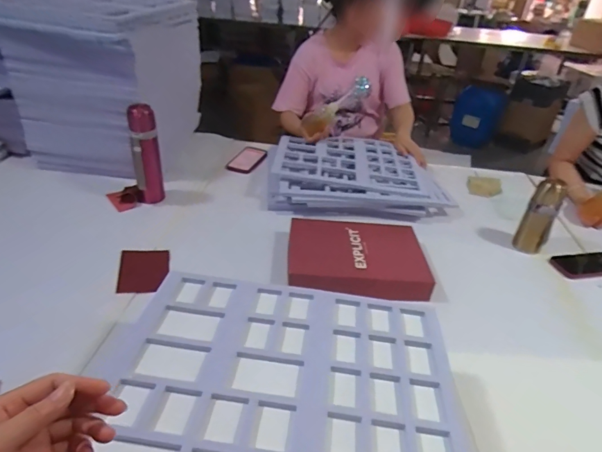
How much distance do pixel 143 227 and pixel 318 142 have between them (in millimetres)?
613

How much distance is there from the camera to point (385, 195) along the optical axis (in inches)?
44.35

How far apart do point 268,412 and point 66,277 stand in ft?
3.142

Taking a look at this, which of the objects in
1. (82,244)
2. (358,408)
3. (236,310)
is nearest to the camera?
(358,408)

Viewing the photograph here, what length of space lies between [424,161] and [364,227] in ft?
1.518

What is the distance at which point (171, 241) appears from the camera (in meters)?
1.218

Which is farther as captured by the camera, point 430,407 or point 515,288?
point 515,288

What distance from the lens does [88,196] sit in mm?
1058

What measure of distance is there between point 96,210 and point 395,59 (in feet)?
3.958

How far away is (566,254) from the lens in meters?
1.040

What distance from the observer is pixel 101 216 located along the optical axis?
3.564 feet

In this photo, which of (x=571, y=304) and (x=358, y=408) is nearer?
(x=358, y=408)

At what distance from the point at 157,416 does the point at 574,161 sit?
1.549 meters

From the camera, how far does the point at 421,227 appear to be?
3.633 ft

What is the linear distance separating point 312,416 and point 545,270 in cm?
73.6

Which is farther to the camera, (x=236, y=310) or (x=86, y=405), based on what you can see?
(x=236, y=310)

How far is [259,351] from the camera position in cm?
53.7

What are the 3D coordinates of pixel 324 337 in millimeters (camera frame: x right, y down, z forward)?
(33, 157, 566)

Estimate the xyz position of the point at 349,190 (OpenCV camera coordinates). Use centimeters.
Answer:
(13.7, -10.0, 114.1)

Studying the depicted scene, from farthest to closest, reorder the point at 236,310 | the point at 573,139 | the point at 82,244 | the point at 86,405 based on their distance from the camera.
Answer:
the point at 573,139, the point at 82,244, the point at 236,310, the point at 86,405

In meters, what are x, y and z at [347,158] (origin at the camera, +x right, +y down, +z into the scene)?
(0.147, -0.215, 1.276)

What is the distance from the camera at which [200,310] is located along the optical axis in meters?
0.594

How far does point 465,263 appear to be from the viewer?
94.5 centimetres
